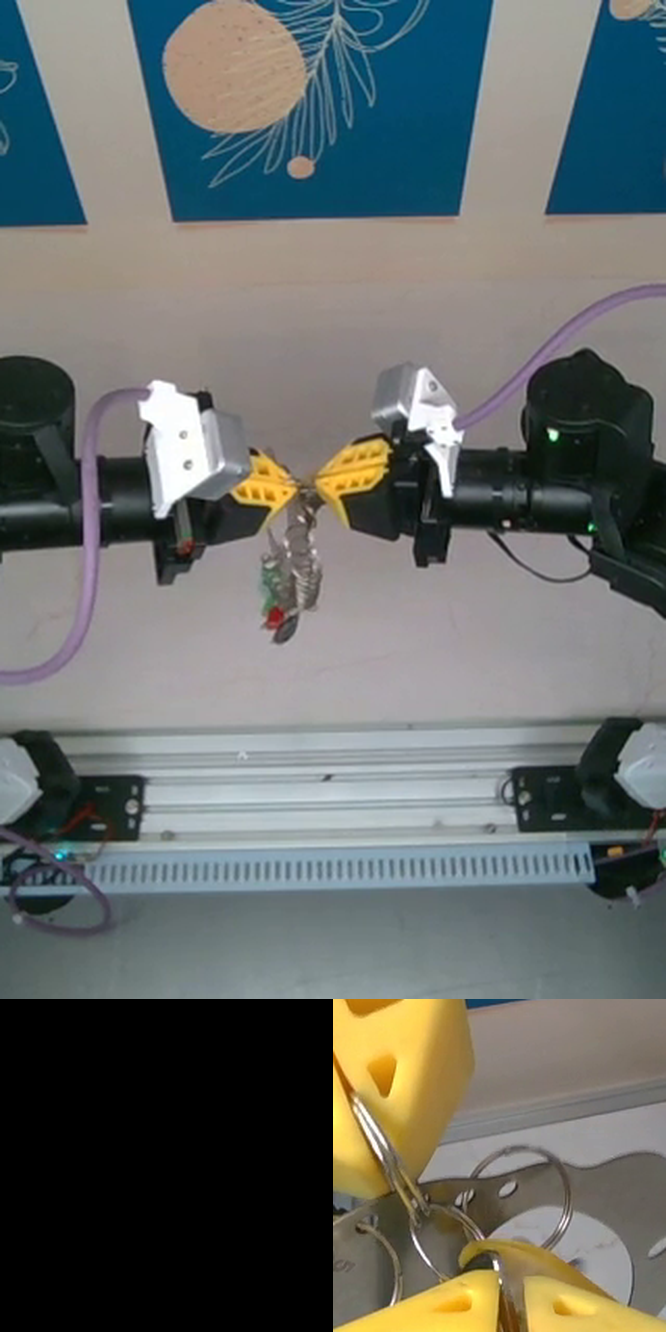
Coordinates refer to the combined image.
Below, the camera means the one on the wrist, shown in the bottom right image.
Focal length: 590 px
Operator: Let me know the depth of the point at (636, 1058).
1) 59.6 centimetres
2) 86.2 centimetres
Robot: 2)
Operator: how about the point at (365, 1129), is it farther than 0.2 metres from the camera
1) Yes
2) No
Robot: 2)
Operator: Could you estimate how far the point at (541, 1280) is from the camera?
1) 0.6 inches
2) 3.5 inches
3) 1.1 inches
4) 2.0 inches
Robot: 2)
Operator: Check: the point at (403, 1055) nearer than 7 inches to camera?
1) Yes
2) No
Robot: 1)
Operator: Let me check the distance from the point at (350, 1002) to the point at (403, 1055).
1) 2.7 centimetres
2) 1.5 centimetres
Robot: 2)
